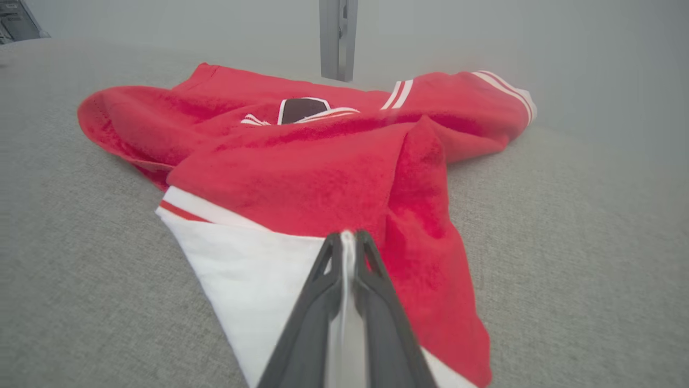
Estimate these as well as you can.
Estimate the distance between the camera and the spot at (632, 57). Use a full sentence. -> From the lens, the spot at (632, 57) is about 38.3 centimeters away.
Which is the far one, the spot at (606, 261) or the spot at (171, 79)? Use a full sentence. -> Between the spot at (606, 261) and the spot at (171, 79), the object deeper in the scene is the spot at (171, 79).
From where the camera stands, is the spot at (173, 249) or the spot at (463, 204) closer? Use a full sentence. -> Between the spot at (173, 249) and the spot at (463, 204), the one that comes first in depth is the spot at (173, 249).
